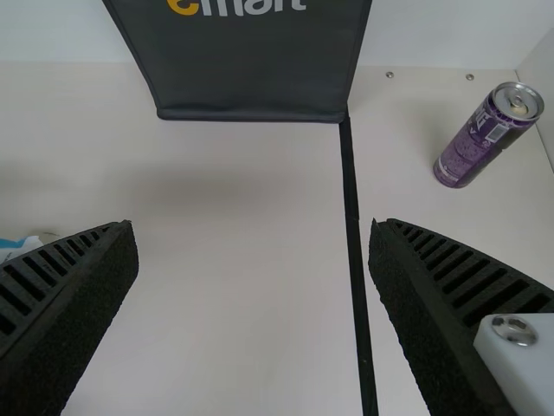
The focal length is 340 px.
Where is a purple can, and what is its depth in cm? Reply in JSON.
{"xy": [486, 135], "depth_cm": 39.2}
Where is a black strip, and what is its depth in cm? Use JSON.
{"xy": [352, 225], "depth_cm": 46.7}
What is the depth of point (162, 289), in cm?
42.7
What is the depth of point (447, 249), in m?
0.091
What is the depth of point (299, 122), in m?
0.541
